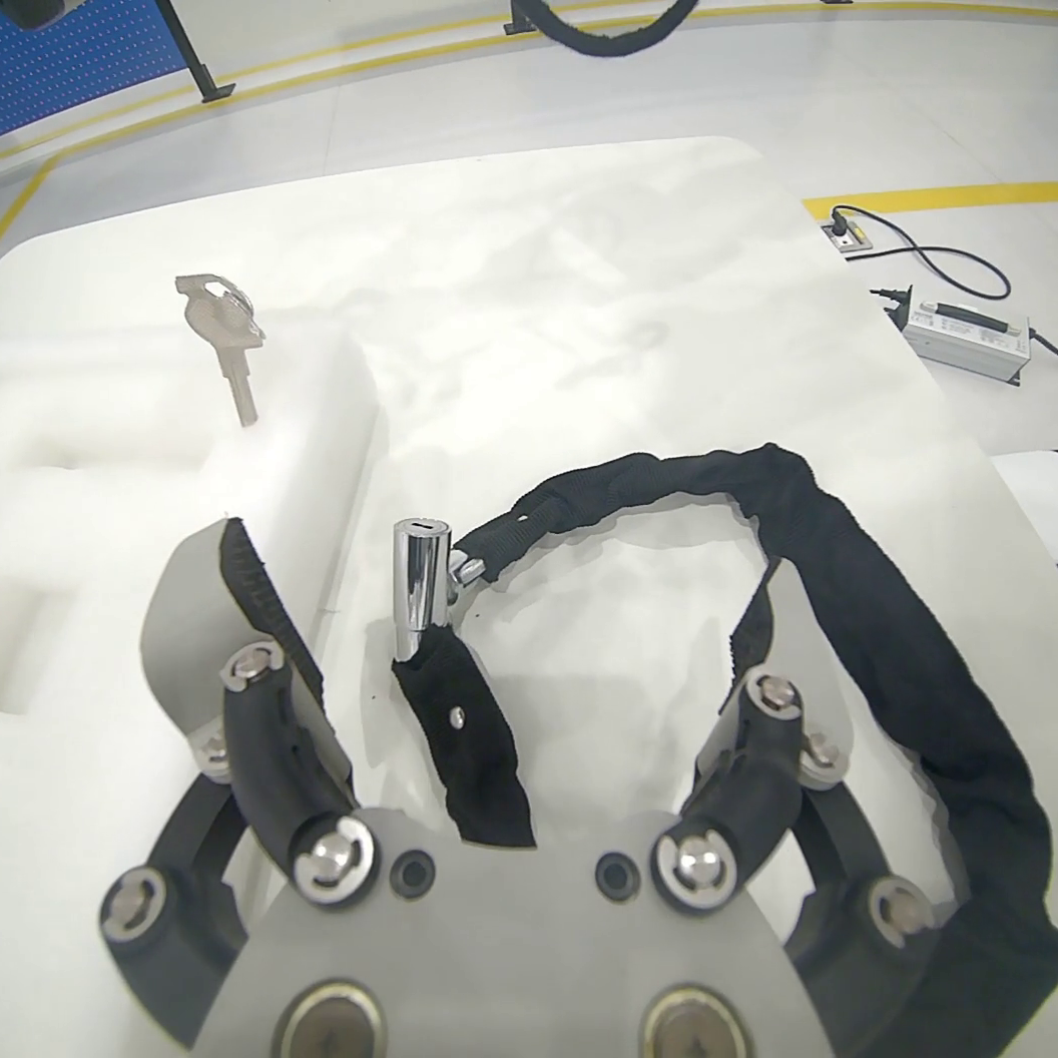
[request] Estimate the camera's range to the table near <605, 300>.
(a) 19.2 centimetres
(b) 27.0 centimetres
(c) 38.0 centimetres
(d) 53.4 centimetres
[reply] (b)
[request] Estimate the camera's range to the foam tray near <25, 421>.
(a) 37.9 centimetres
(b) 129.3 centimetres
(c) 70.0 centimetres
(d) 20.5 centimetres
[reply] (d)
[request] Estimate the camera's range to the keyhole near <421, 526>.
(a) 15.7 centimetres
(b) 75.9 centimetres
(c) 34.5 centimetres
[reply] (a)
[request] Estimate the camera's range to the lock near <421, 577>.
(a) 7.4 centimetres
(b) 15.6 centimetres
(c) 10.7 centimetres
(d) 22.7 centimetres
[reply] (b)
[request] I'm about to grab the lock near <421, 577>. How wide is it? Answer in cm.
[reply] 1.9 centimetres
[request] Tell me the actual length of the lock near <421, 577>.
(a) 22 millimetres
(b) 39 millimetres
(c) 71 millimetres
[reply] (b)
